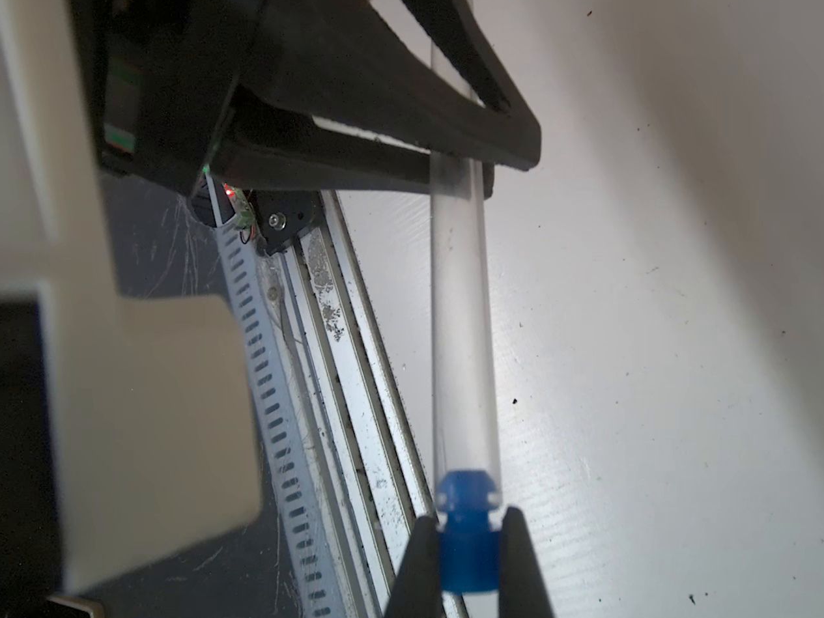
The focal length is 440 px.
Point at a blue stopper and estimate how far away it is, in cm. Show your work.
Location: (466, 487)
Opposite edges: (442, 532), (496, 531)
Span in pixels = √((496 - 442)² + (532 - 531)²) = 54 px
True span ≈ 1.1 cm
Depth = focal length × true span / span in pixels = 440 × 1.1 / 54 = 9.0 cm
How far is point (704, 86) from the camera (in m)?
0.235
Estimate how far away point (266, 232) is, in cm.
35.5
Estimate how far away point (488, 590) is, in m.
0.085
